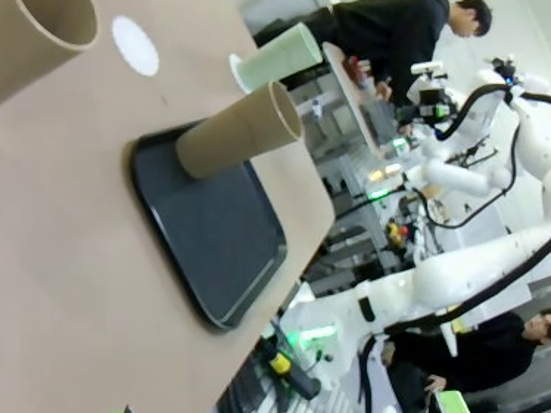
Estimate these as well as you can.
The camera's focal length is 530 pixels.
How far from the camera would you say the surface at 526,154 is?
Approximately 115.1 cm.
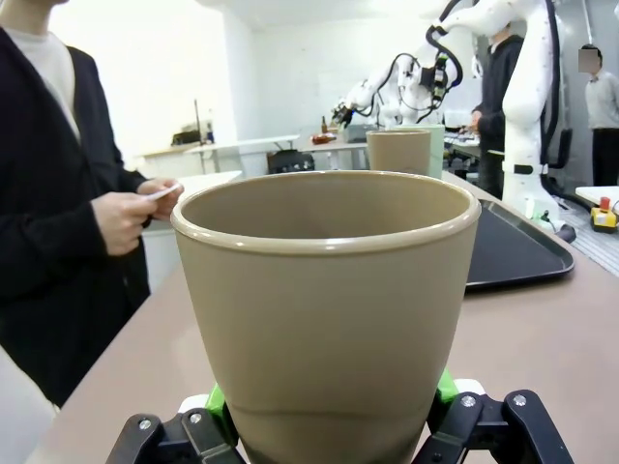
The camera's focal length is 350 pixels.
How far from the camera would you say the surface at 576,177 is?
Approximately 301.8 cm.
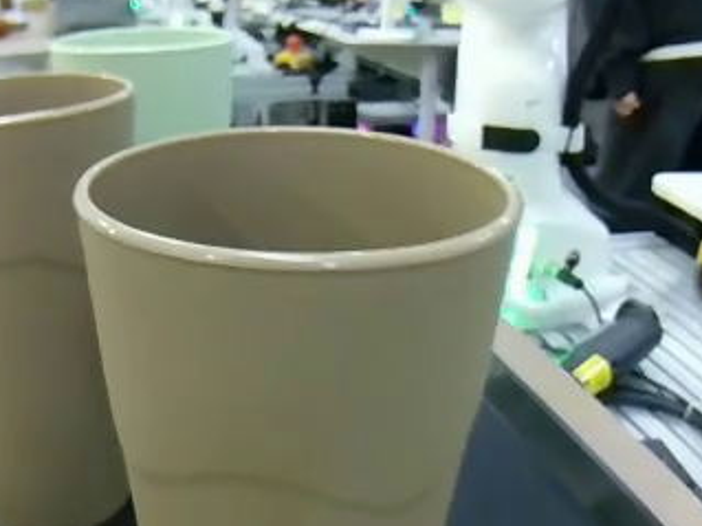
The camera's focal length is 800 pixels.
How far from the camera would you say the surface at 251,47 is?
Approximately 215.7 cm.
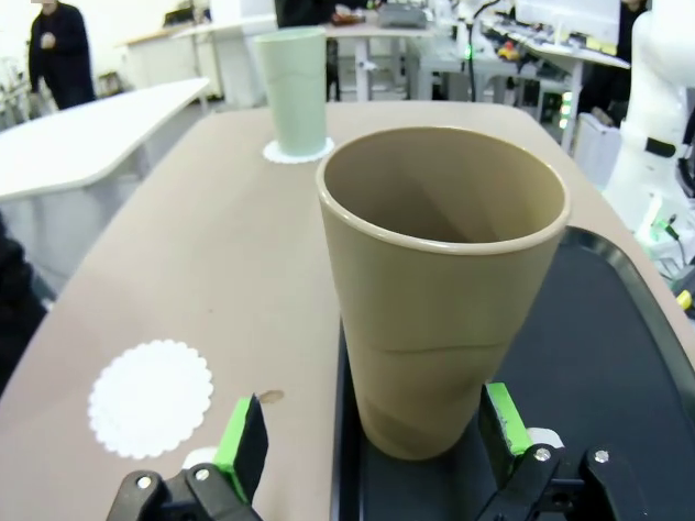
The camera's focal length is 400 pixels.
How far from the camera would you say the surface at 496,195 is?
Approximately 16.2 cm.
